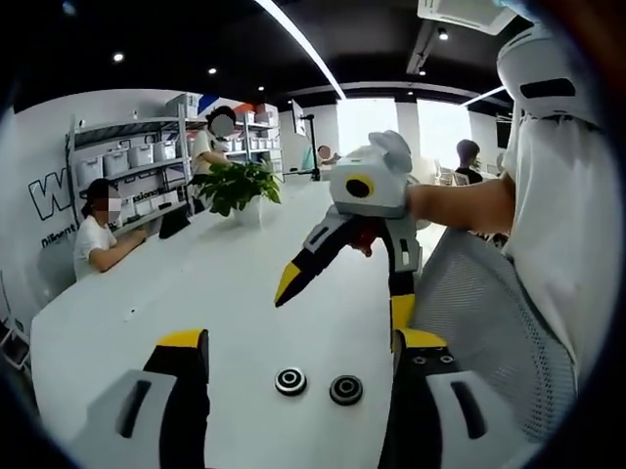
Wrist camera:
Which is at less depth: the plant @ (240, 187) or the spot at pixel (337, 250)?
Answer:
The spot at pixel (337, 250).
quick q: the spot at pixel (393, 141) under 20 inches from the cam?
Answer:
Yes.
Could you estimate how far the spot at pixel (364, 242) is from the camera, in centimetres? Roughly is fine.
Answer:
25 centimetres.
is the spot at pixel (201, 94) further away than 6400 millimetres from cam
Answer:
No.
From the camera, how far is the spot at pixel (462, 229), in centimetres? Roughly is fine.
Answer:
26 centimetres.
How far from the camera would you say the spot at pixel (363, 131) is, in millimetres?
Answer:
5031 millimetres.
